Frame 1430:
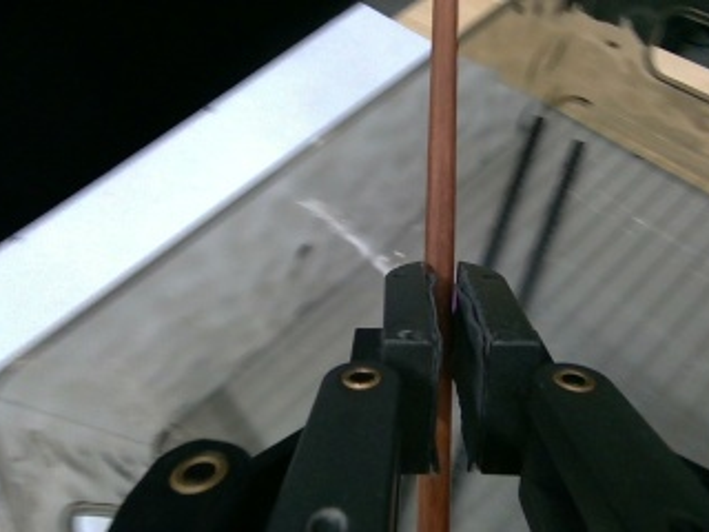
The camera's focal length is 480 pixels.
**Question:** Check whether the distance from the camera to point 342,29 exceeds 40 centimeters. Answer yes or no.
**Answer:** no

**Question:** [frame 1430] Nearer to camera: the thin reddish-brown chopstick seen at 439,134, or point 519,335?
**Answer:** The closer one is point 519,335.

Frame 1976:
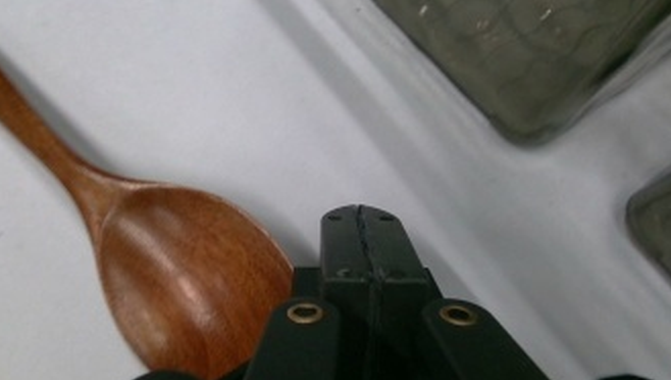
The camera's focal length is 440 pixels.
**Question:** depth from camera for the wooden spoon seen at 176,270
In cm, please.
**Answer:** About 8.7 centimeters.

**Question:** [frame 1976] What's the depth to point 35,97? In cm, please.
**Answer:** Depth: 13.4 centimeters.

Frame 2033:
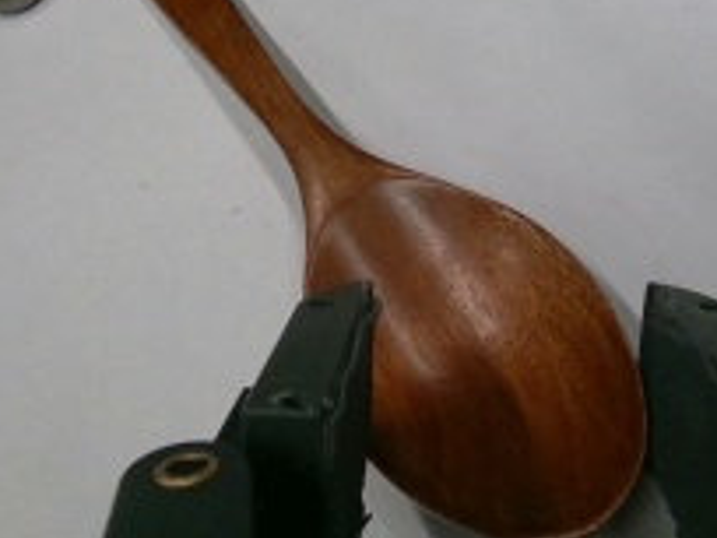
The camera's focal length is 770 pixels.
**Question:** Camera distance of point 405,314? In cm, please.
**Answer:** Roughly 9.7 centimeters.

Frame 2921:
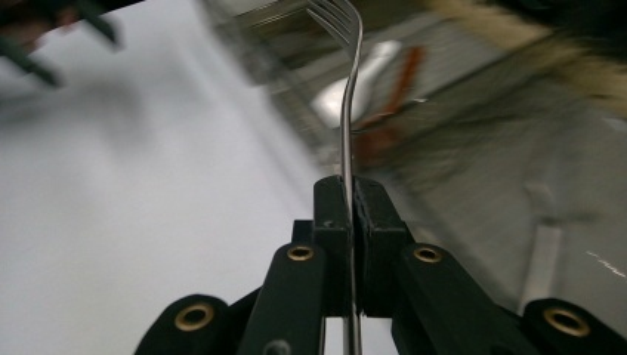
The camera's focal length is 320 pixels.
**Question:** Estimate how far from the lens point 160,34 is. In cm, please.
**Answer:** Roughly 43.1 centimeters from the viewpoint.

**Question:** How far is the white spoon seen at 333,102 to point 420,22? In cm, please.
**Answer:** approx 17.9 centimeters

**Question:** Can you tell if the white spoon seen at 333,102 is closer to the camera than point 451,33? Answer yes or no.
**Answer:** yes

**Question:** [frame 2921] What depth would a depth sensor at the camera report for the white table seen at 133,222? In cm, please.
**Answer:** Looks like 25.5 centimeters.

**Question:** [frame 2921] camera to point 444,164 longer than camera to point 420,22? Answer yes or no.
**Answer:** no

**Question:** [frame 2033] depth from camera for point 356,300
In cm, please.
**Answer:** Point 356,300 sits about 8.8 centimeters away.

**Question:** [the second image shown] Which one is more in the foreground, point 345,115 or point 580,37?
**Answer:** That's point 580,37.

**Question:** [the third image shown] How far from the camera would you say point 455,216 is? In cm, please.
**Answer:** 10.3 centimeters or so.

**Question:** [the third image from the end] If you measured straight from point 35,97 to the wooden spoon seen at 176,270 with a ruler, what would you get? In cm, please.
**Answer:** Best guess: 8.9 centimeters.

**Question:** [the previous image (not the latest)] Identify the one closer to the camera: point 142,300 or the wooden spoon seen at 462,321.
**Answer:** The wooden spoon seen at 462,321 sits closer.

